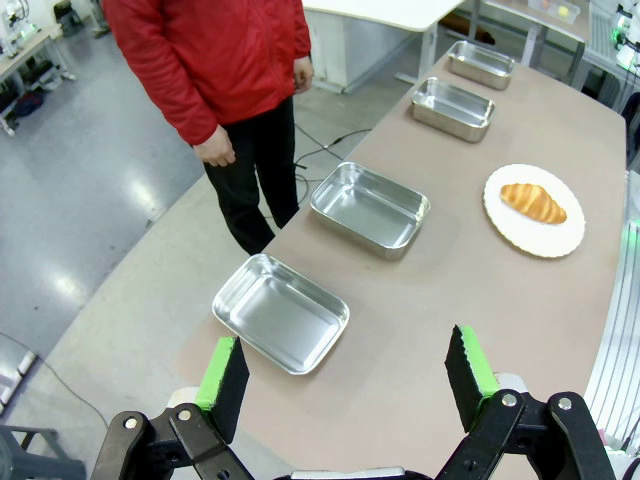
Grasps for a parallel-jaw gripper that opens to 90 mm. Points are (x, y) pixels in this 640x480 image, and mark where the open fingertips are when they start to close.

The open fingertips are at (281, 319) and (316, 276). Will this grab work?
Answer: Yes

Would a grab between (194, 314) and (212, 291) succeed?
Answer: No

